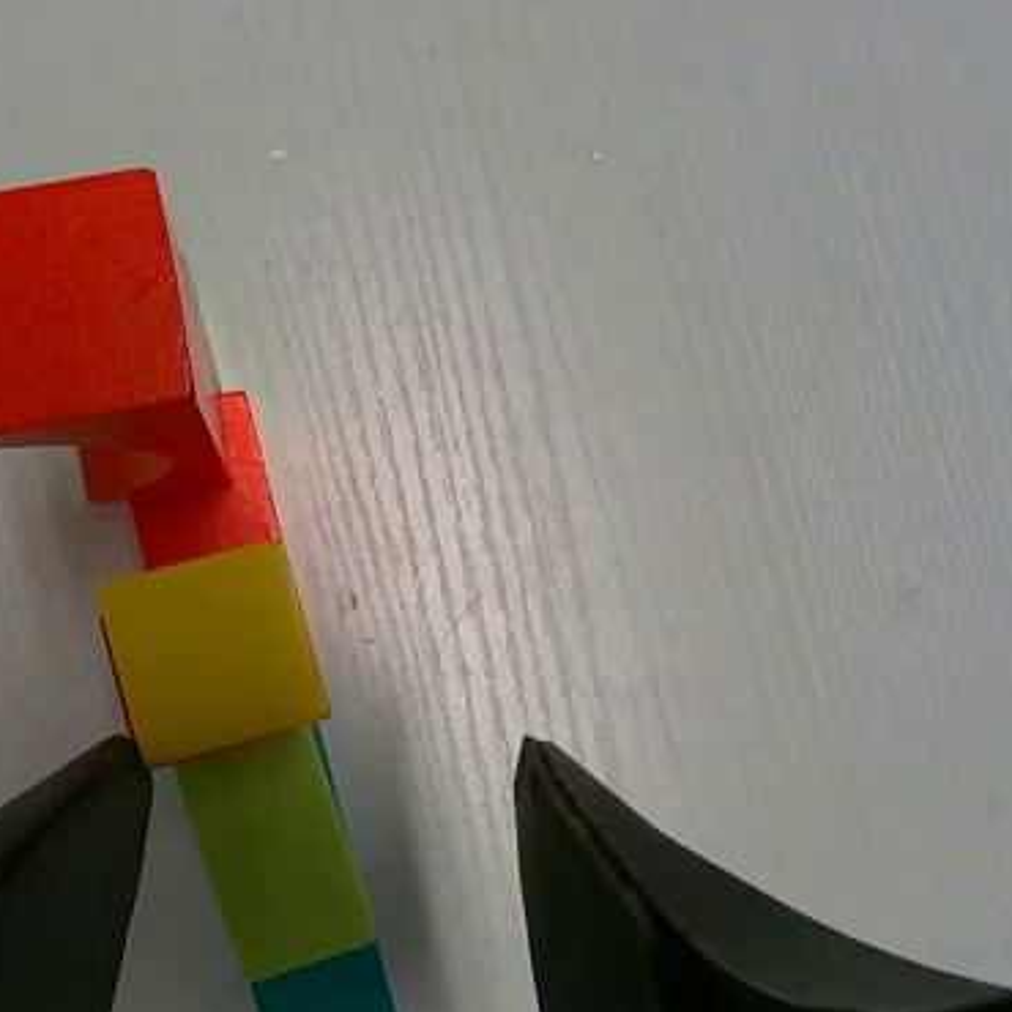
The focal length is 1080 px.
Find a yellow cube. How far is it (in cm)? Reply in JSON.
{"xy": [214, 652], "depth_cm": 13.9}
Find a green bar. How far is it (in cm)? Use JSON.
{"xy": [272, 857], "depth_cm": 18.8}
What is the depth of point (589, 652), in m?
0.217
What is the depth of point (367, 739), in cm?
21.5
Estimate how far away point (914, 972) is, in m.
0.075
